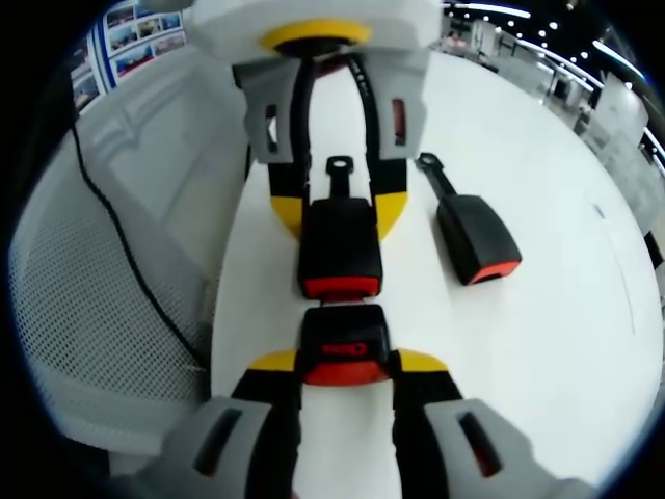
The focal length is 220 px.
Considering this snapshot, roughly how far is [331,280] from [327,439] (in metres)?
0.102

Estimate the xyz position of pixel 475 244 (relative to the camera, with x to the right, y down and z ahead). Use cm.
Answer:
(9.3, -0.7, 12.9)

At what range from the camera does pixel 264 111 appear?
0.091 metres

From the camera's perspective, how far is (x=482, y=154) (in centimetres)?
23.3

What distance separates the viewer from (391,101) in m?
0.087

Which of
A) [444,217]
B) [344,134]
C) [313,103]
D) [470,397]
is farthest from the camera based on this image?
[313,103]

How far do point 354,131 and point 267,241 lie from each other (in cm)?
18.9

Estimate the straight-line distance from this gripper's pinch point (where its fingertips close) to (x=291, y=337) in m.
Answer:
0.037

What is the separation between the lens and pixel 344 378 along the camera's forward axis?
0.103 meters

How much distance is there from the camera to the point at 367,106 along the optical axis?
0.096 m

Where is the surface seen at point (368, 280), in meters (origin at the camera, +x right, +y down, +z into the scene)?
(0.017, 0.014, 0.124)

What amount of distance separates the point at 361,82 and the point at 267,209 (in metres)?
0.138

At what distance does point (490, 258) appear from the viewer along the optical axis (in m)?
0.123

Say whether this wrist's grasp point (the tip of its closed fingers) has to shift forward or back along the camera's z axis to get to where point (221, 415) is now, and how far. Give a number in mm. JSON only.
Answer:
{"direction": "back", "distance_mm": 77}

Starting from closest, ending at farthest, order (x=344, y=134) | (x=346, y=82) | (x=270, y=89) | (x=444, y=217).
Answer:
1. (x=270, y=89)
2. (x=444, y=217)
3. (x=344, y=134)
4. (x=346, y=82)

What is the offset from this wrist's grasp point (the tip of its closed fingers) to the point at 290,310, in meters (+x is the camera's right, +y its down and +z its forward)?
(-0.037, -0.024, 0.019)

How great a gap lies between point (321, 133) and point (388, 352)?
10.31 inches

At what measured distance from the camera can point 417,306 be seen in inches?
5.56

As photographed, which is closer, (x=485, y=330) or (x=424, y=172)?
(x=485, y=330)

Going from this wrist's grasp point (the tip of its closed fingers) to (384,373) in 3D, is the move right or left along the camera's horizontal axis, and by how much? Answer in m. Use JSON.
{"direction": "right", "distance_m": 0.021}

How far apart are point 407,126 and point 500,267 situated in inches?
4.43

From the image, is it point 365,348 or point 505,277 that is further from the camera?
point 505,277

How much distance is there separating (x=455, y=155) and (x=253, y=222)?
0.247 metres

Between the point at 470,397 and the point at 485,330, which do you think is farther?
the point at 485,330

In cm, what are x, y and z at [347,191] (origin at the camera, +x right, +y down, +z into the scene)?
(0.7, -5.3, 17.8)

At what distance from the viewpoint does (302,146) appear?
0.375 ft

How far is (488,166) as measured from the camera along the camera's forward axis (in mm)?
219
